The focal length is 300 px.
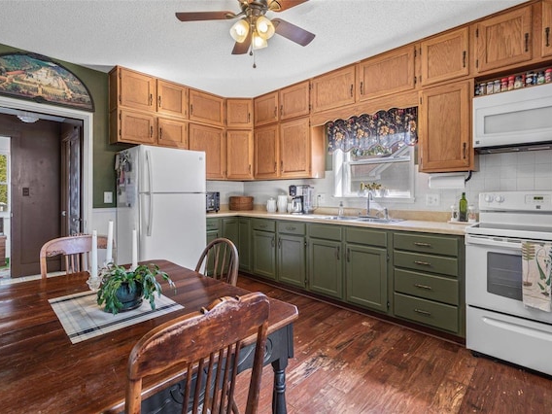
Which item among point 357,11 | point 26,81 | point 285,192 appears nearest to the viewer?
point 357,11

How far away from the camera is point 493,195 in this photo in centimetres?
235

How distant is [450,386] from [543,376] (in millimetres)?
645

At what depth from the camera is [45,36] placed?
8.59ft

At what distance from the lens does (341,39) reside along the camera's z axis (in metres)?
2.67

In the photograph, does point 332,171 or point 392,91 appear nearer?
point 392,91

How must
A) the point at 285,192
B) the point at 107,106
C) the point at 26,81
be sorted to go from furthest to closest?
the point at 285,192 → the point at 107,106 → the point at 26,81

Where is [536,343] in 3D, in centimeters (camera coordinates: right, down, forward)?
(167, 88, 192)

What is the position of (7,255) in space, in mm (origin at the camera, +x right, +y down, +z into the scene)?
(-4373, 784, 4846)

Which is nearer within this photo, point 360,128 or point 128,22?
point 128,22

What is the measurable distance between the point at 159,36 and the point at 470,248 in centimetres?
306

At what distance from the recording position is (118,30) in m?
2.52

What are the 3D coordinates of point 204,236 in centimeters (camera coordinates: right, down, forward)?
(-86, 36, 361)

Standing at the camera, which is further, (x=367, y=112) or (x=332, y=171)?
(x=332, y=171)

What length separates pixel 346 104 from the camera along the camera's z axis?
3.26m

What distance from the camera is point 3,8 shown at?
2233 millimetres

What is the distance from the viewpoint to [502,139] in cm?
225

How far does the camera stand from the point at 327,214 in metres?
3.80

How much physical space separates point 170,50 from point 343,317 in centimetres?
304

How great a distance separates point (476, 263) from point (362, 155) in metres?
1.80

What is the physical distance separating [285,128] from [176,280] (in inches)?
111

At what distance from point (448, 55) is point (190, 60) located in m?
2.43

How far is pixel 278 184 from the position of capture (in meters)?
4.42
